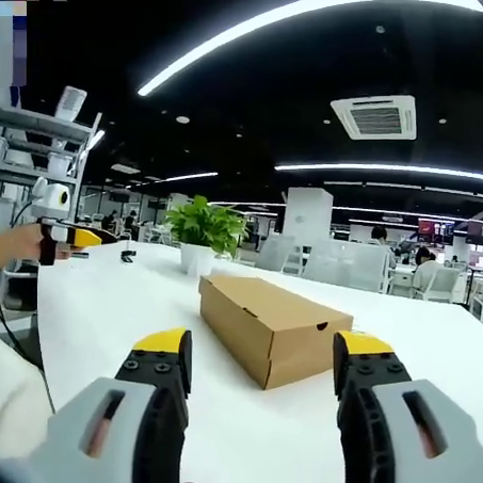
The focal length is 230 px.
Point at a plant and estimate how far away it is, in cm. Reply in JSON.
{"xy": [199, 223], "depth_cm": 87.8}
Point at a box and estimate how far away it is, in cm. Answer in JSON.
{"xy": [275, 332], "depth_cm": 23.9}
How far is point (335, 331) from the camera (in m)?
0.293
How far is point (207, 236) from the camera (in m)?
0.870
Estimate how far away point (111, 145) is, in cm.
412.0
